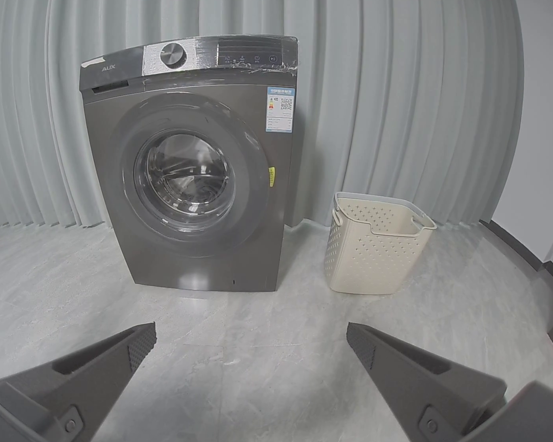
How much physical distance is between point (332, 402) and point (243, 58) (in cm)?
91.4

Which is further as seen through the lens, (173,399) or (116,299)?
(116,299)

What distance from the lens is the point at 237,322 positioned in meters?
0.672

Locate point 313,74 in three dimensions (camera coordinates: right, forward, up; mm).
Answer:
(198, 864, 696)

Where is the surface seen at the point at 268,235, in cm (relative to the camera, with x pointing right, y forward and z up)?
(-2.4, 65.2, -4.7)

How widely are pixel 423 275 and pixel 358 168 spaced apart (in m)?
0.684

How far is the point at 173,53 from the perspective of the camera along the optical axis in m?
0.355

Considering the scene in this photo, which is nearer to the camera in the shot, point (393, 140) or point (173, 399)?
point (173, 399)

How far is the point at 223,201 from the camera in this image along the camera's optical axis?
2.059 ft

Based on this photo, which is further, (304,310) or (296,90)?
(304,310)

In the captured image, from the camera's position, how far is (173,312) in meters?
0.660

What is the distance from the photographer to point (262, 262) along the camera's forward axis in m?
0.705

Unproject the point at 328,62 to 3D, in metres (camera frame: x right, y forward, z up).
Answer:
(0.280, 0.870, 0.786)

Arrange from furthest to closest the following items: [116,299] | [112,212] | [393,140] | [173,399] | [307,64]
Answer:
[393,140] → [307,64] → [116,299] → [112,212] → [173,399]

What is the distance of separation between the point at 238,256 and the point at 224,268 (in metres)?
0.078

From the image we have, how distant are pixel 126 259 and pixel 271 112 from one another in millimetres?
718

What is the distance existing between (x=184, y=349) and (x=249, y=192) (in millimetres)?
537

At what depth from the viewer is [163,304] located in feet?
2.234

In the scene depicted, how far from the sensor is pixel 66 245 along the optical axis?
853 mm

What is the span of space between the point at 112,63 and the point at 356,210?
39.96 inches

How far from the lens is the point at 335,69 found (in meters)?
0.883

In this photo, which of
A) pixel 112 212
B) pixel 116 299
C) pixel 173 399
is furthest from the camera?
pixel 116 299

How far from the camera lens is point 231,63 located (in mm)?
394
